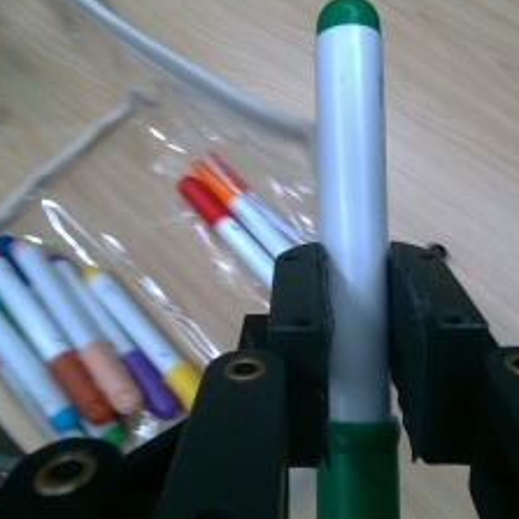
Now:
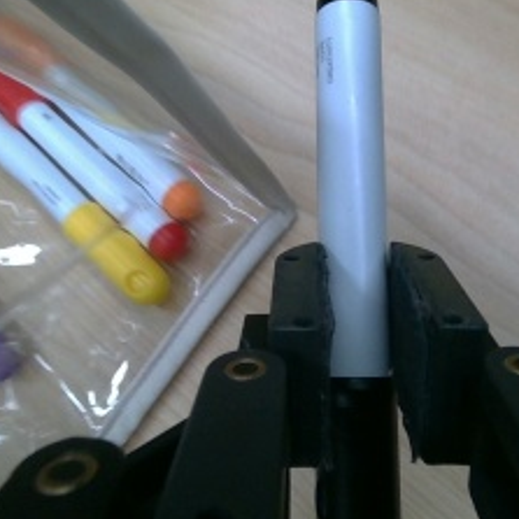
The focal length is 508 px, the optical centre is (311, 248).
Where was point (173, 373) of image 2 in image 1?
hidden
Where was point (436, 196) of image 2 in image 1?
[473, 298]
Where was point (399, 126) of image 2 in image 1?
[451, 253]
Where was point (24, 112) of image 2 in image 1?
[219, 225]
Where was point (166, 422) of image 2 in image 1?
hidden
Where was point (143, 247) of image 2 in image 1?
hidden
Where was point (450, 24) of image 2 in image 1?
[484, 192]
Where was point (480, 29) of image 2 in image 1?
[502, 197]
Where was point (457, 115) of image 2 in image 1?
[487, 249]
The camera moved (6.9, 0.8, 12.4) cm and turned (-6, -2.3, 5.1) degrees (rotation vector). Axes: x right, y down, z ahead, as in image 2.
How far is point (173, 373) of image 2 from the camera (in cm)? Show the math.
Same point in image 1: hidden, so can't triangulate
Depth ~ 17.9 cm
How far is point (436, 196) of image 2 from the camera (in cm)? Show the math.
Same point in image 1: (473, 298)
Lens distortion: small
Corrected for the turn = (473, 298) rotated by (6, 2.3, -5.1) degrees = (497, 229)
Shift in x = 497 - 436 = 61 px
Pixels from centre = 497 - 311 = 186 px
Depth = (focal length * move right - pixels from centre * move ahead) / shift = (508 * 6.9 - 186 * 12.4) / 61 = (3505.2 - 2306.4) / 61 = 1198.8 / 61 = 19.7 cm
